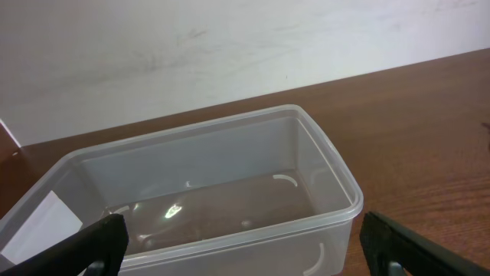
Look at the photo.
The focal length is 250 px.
Along the gripper's pointing direction, would the container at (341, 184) lie beyond a 6.4 centimetres advance?
(A) No (B) Yes
Answer:
(B) Yes
What's the depth to the white label?
(A) 26.7 centimetres (B) 46.1 centimetres
Answer:
(A) 26.7 centimetres
is the gripper right of the white label
(A) Yes (B) No
Answer:
(A) Yes
